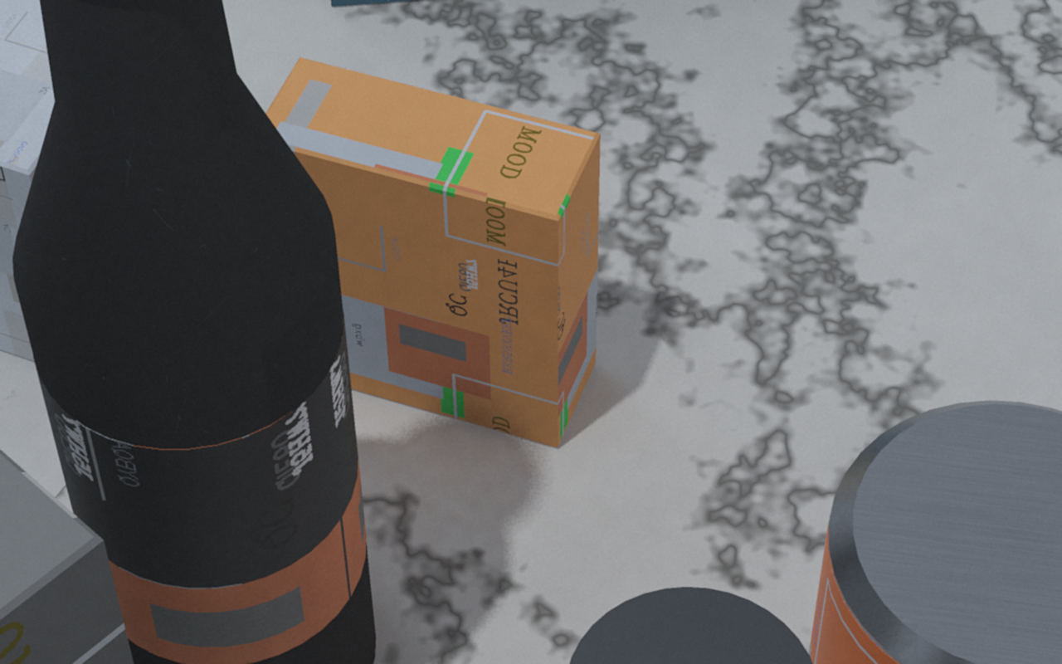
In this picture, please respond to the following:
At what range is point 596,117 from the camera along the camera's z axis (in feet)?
2.208

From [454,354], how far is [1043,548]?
0.626ft

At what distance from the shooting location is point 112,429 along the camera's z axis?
45.6cm

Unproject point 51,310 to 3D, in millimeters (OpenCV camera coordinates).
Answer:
(-86, -4, 441)

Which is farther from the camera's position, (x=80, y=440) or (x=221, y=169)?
(x=80, y=440)

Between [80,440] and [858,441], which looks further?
[858,441]

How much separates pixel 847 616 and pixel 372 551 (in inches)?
6.92

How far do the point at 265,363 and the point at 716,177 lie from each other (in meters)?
0.238

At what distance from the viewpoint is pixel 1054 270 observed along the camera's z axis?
0.636 m

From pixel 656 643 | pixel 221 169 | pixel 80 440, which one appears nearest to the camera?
pixel 656 643

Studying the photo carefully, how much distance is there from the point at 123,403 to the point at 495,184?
0.408ft

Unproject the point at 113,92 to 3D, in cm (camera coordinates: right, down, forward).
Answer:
(-6.9, -4.0, 40.7)

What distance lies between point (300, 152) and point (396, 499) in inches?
3.62

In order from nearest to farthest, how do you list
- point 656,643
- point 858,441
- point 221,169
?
point 656,643, point 221,169, point 858,441

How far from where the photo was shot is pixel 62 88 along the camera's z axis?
1.356 ft

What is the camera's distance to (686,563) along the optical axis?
578 mm

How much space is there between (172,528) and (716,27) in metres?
0.280

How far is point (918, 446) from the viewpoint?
0.447m

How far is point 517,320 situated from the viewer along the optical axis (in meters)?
0.568

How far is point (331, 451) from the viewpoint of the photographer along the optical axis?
19.08 inches

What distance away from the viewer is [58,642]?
1.064 feet

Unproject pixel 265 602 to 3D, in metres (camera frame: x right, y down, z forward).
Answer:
(-0.054, 0.055, 0.500)

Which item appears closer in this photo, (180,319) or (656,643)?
(656,643)
